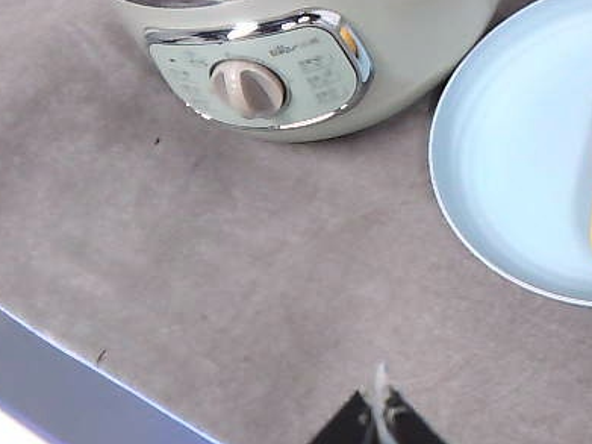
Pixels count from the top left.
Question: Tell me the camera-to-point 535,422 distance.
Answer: It's 317 millimeters away.

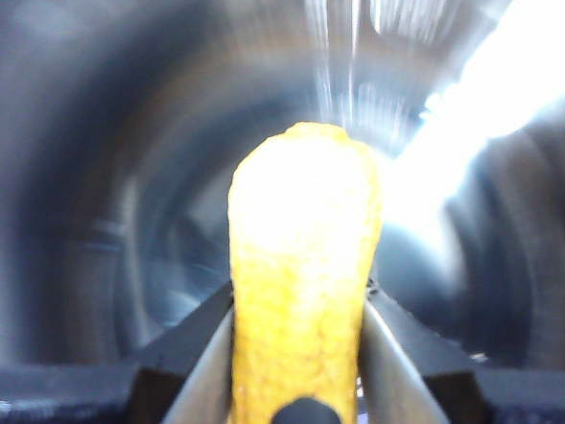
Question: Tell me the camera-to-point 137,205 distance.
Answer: It's 182 millimeters away.

